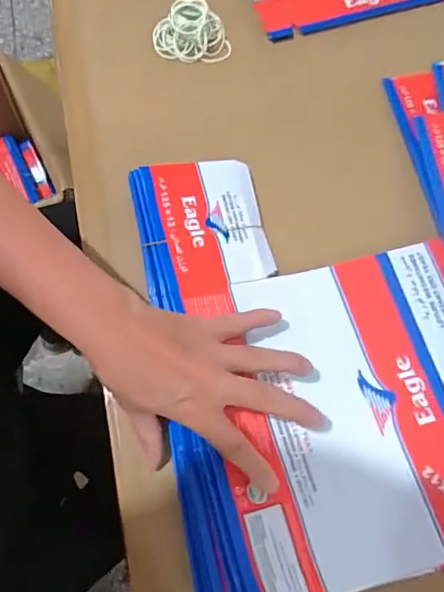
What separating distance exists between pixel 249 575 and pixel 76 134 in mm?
551

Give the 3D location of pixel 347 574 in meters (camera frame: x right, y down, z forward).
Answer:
(0.082, 0.193, 0.359)

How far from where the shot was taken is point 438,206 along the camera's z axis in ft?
1.54

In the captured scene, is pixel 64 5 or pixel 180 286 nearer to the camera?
pixel 180 286

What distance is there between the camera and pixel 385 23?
0.55 meters

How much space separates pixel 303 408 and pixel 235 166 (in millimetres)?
223

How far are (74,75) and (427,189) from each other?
42.2cm

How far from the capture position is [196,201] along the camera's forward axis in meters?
0.41

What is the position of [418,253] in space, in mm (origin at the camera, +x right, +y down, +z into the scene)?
(164, -39, 457)

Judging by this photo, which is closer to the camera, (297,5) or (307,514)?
(307,514)

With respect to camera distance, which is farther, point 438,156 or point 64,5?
point 64,5

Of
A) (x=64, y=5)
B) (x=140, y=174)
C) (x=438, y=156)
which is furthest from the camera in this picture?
(x=64, y=5)

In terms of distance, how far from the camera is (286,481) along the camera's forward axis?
0.36m

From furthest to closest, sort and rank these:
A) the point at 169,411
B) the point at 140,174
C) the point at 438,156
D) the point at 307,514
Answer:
1. the point at 438,156
2. the point at 140,174
3. the point at 307,514
4. the point at 169,411

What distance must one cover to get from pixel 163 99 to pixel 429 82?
288 millimetres

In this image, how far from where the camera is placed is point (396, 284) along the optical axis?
0.45m

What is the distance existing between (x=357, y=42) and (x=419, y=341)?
0.32 metres

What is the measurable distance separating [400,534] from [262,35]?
0.48m

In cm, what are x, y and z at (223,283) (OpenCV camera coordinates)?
(-0.4, -1.1, 40.1)

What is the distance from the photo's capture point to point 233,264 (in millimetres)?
409

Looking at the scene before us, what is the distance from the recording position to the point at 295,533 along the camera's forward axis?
0.35m

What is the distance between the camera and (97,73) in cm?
57.0

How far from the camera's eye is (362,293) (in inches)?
17.25
